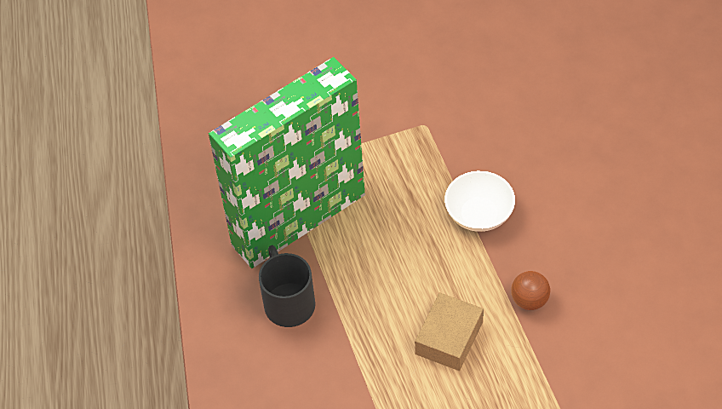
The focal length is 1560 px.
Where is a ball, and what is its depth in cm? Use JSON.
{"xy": [530, 290], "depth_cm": 223.4}
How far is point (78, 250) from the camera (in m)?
3.271
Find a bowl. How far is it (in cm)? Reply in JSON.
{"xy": [479, 200], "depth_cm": 238.5}
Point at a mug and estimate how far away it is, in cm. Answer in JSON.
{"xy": [287, 289], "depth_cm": 231.0}
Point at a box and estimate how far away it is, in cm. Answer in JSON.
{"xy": [449, 331], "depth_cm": 221.6}
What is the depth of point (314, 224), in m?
2.367
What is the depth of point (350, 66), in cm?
255.4
